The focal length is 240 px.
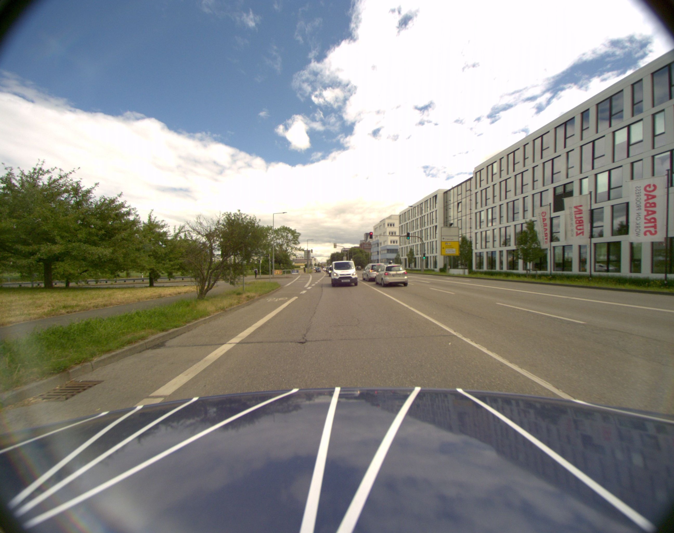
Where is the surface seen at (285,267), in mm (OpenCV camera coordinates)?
(-12766, -419, 57218)

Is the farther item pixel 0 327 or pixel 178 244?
pixel 178 244

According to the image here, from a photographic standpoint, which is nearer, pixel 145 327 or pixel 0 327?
pixel 145 327

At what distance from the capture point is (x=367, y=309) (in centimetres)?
880

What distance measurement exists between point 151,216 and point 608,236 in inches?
1704

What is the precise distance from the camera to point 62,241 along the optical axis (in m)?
11.2

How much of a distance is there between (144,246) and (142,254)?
1.99 ft

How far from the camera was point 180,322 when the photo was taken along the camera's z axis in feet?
20.9

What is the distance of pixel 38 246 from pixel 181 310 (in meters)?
10.2

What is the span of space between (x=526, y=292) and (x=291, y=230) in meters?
57.4

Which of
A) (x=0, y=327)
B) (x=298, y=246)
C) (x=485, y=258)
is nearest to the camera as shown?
(x=0, y=327)

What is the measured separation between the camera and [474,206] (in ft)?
138

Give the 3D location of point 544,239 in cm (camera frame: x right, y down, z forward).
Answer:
(2018, -289, 2314)

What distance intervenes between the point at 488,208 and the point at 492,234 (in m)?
4.54

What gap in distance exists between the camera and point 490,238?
38089 millimetres

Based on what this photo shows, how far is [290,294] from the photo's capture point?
1472 centimetres

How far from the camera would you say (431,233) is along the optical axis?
57806 mm

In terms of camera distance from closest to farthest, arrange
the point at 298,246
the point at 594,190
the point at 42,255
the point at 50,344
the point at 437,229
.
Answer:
the point at 50,344 → the point at 42,255 → the point at 594,190 → the point at 437,229 → the point at 298,246

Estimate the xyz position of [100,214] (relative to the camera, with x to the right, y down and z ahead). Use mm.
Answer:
(-12665, -2896, 12595)

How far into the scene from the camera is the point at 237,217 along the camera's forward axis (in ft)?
32.2

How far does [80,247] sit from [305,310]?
11006mm

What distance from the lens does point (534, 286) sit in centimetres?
1454
